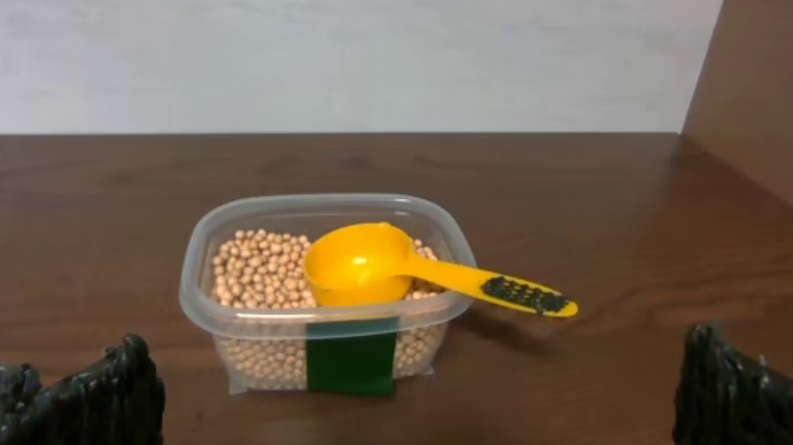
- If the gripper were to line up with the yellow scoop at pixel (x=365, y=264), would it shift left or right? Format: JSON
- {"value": "left"}
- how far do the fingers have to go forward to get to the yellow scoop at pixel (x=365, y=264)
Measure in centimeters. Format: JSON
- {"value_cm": 18.4}
